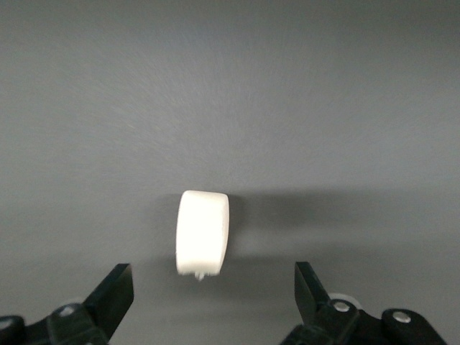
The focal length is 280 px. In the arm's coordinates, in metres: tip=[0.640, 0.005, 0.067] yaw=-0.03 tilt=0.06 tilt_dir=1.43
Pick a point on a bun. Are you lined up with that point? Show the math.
Bun: at (203, 232)
Where the gripper would land: (217, 263)
Gap right in the image ≈ -0.009 m
Gap up in the image ≈ 0.023 m
Image right, in the arm's axes = (cos(yaw), sin(yaw)) = (cos(-0.03), sin(-0.03)) = (1.000, -0.030)
Image up, in the arm's axes = (-sin(yaw), cos(yaw)) = (0.030, 1.000)
Move = gap right × image right + gap up × image up = -0.009 × (1.000, -0.030) + 0.023 × (0.030, 1.000) = (-0.008, 0.023) m
New position = tip + move = (0.640, 0.005) + (-0.008, 0.023) = (0.632, 0.028) m
Length of the move = √((-0.008)² + 0.023²) = 0.024 m
Lined up (within 0.02 m)? 0.024 ≥ 0.02, so no
